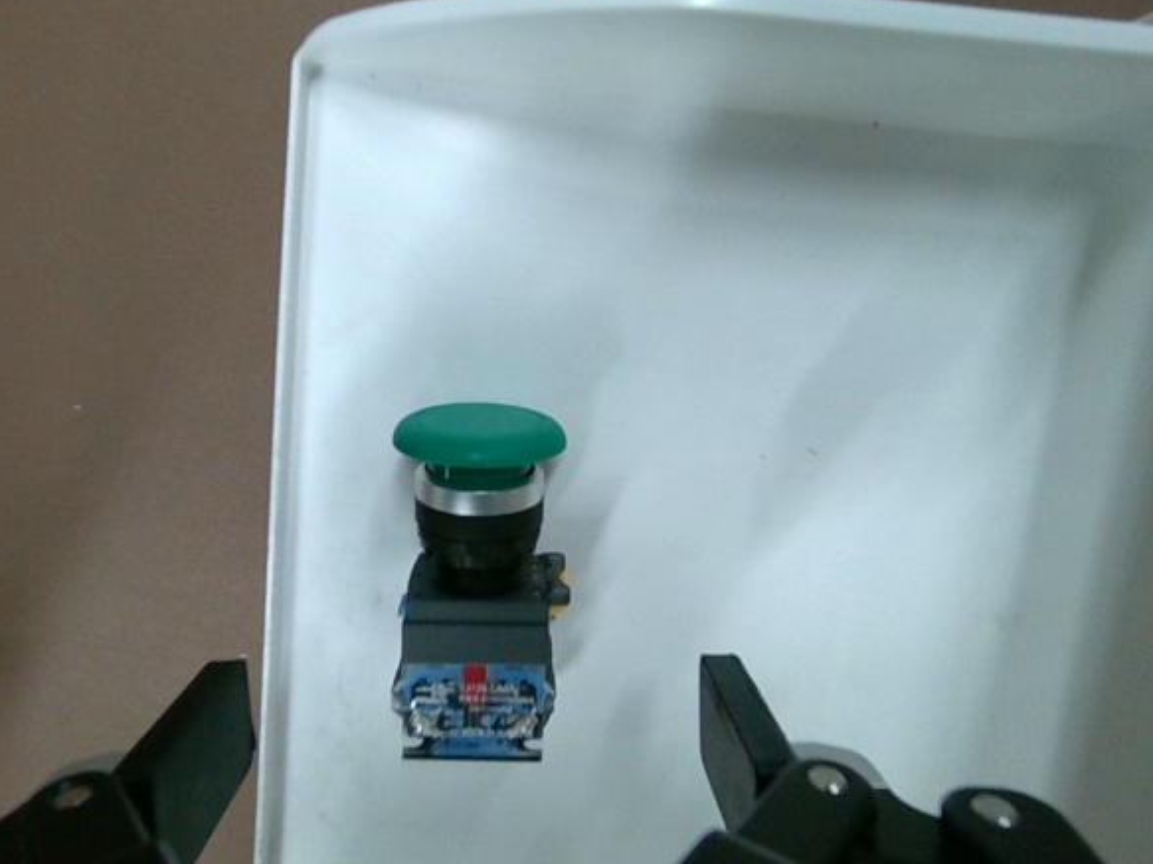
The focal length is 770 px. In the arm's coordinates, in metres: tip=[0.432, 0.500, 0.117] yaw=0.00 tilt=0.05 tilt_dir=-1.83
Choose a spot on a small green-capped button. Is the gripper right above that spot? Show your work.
Small green-capped button: pixel (475, 576)
Going straight down, the gripper lands at: (475, 662)
Offset right in the picture ≈ 0.000 m
Offset up in the picture ≈ 0.017 m
Picture right, in the arm's axes = (cos(yaw), sin(yaw)) = (cos(0.00), sin(0.00)) = (1.000, 0.000)
Picture up, in the arm's axes = (-sin(yaw), cos(yaw)) = (0.000, 1.000)
Move = offset right · picture right + offset up · picture up = 0.000 · (1.000, 0.000) + 0.017 · (0.000, 1.000) = (0.000, 0.017) m
New position = tip + move = (0.432, 0.500) + (0.000, 0.017) = (0.432, 0.517) m
Distance to move = √(0.000² + 0.017²) = 0.017 m
Lined up (within 0.02 m)? 0.017 < 0.02, so yes
